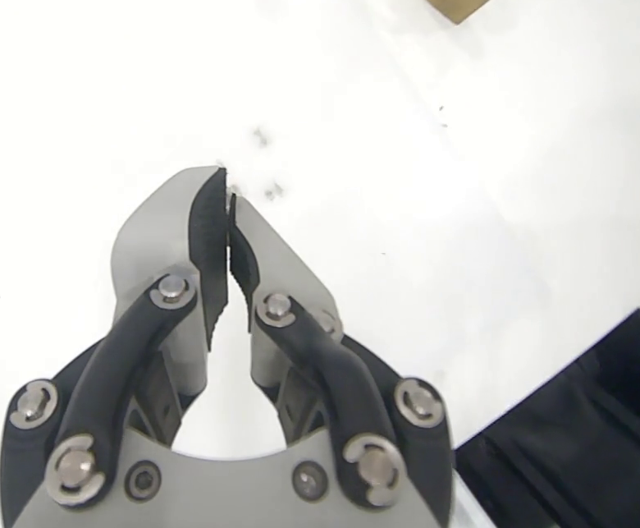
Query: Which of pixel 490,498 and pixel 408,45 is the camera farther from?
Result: Pixel 490,498, by depth.
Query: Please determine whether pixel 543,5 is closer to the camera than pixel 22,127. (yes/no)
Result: no
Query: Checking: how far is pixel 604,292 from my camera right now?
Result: It's roughly 23.8 centimetres from the lens.
